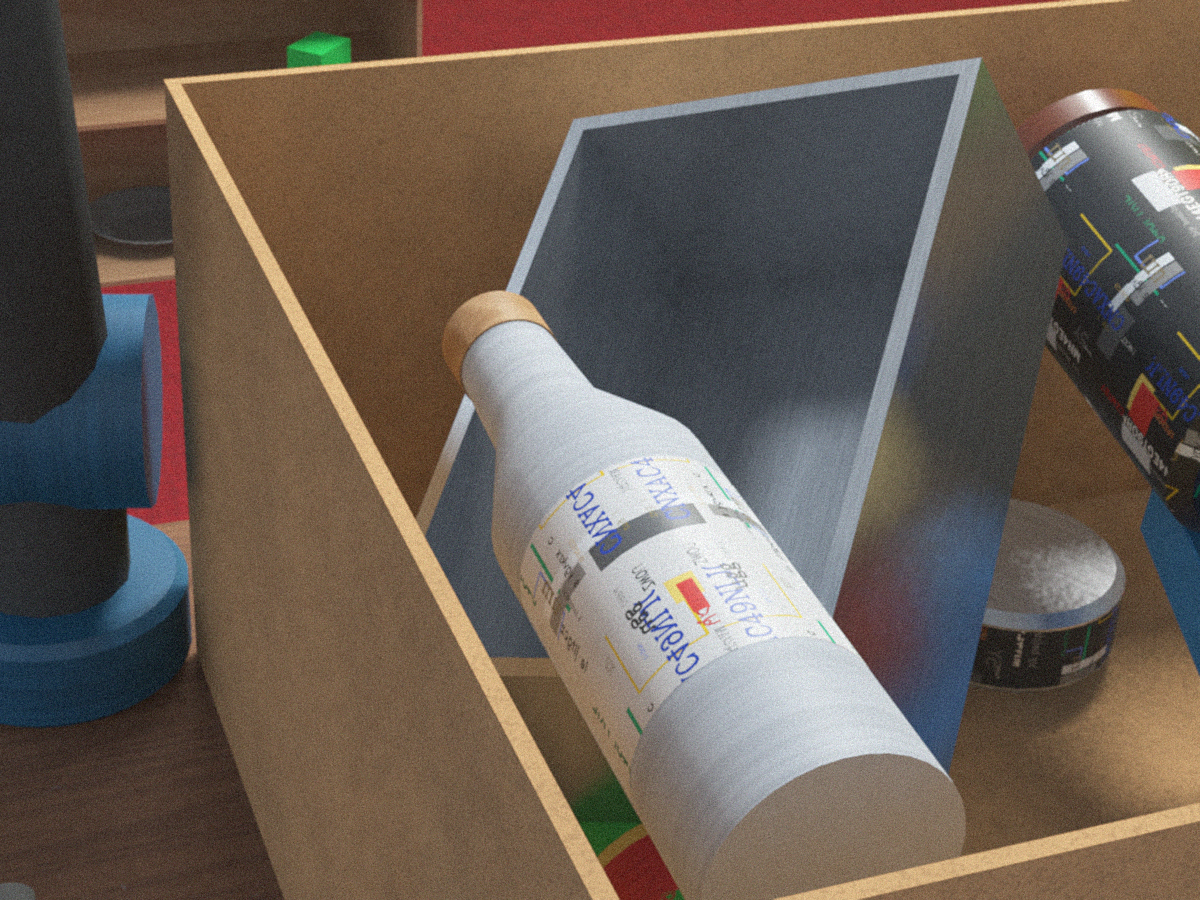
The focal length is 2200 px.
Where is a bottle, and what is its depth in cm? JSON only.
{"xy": [690, 636], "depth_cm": 47.4}
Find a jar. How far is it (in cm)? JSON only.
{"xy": [1129, 276], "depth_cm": 69.2}
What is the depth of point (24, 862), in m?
0.700
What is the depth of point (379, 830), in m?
0.539
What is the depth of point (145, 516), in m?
1.998
